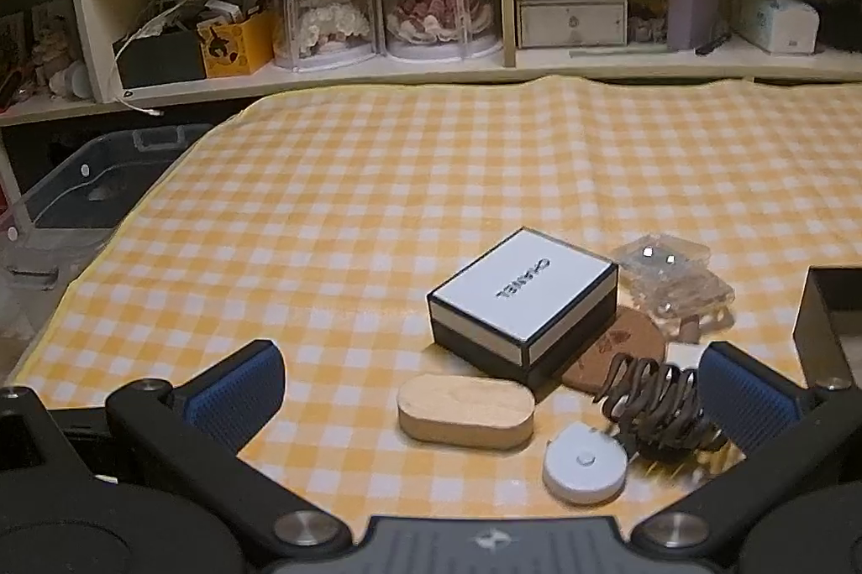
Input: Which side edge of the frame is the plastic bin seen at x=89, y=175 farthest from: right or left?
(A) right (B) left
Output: (A) right
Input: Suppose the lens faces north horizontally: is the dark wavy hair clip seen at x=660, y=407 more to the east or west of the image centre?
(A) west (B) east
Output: (B) east
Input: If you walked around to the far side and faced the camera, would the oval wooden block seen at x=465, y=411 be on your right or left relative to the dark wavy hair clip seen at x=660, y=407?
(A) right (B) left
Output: (A) right
